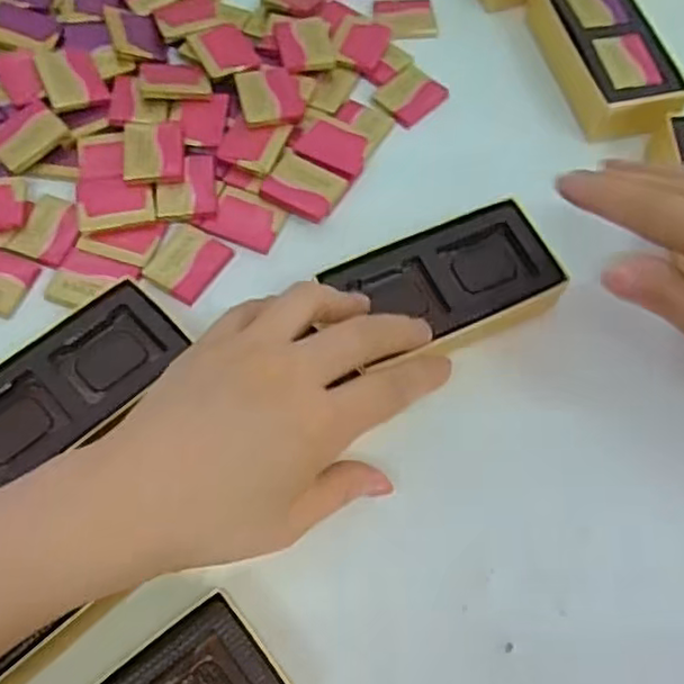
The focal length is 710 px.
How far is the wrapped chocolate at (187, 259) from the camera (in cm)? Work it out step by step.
Edge pixels: (206, 233), (166, 293)
Physical span ≈ 3.7 cm
Apparent span = √((206 - 166)² + (293 - 233)²) = 72 px
Depth = focal length · physical span / apparent span = 710 · 3.7 / 72 = 36.5 cm
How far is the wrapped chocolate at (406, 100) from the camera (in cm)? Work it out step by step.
Edge pixels: (428, 76), (389, 114)
Physical span ≈ 3.4 cm
Apparent span = √((428 - 389)² + (114 - 76)²) = 54 px
Depth = focal length · physical span / apparent span = 710 · 3.4 / 54 = 44.7 cm
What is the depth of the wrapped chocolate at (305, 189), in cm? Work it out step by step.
Edge pixels: (271, 171), (336, 206)
Physical span ≈ 4.1 cm
Apparent span = √((336 - 271)² + (206 - 171)²) = 74 px
Depth = focal length · physical span / apparent span = 710 · 4.1 / 74 = 39.3 cm
